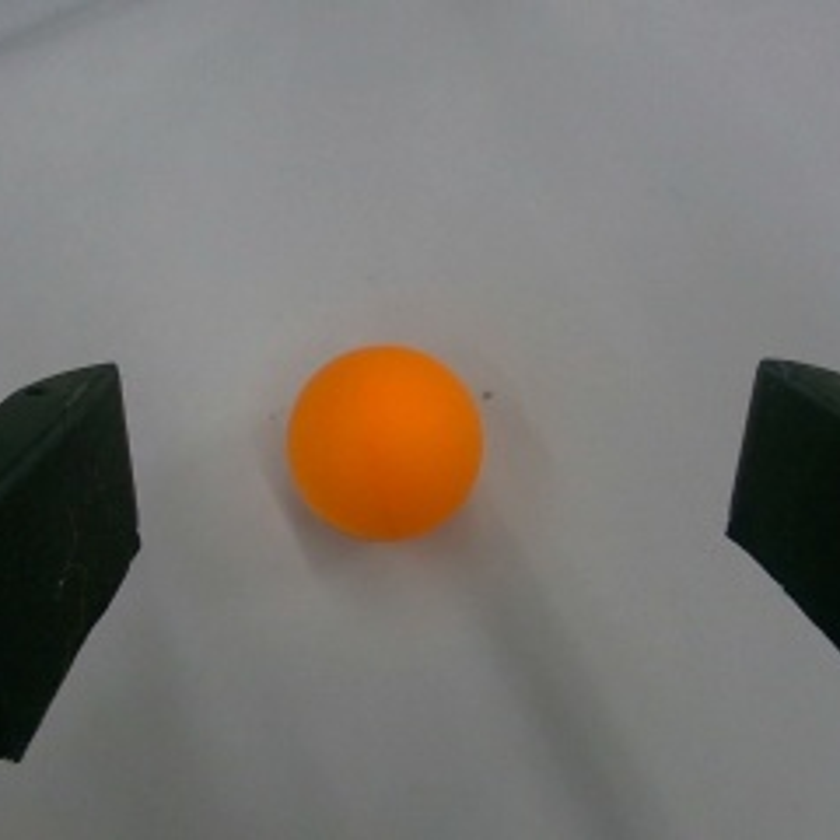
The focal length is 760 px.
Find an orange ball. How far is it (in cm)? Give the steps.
Location: (383, 425)
Edge pixels: (288, 442), (481, 442)
Span in pixels = 481 - 288 = 193 px
Real span ≈ 3.8 cm
Distance = focal length × real span / span in pixels = 760 × 3.8 / 193 = 15.0 cm
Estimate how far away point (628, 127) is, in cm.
20.8
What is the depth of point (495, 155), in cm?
20.4
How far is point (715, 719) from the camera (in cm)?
16.1
